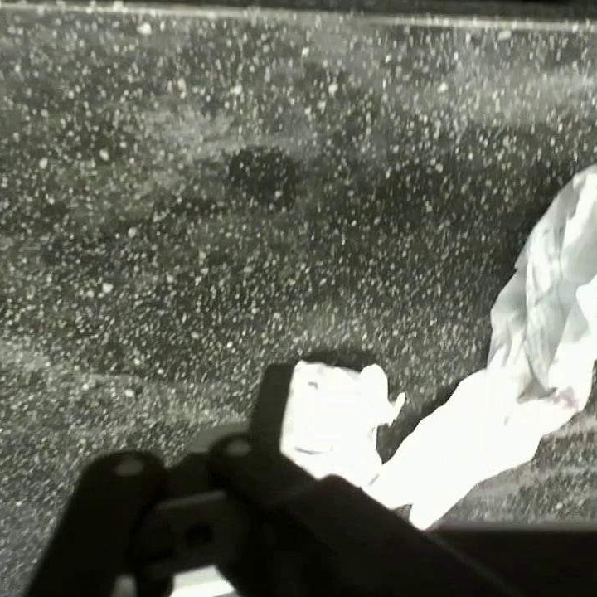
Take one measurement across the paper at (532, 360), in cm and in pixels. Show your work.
Real size ≈ 6.1 cm
Edge pixels: (492, 334), (588, 396)
Size in the image = √((588 - 492)² + (396 - 334)²) = 114 px
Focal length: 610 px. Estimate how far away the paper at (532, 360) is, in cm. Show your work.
Depth = focal length · real size / size in the image = 610 · 6.1 / 114 = 32.6 cm
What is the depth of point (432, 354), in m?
0.359
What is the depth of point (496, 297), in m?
0.338
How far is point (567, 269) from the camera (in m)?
0.281
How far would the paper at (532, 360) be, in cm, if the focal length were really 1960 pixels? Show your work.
Depth = focal length · real size / size in the image = 1960 · 6.1 / 114 = 104.9 cm
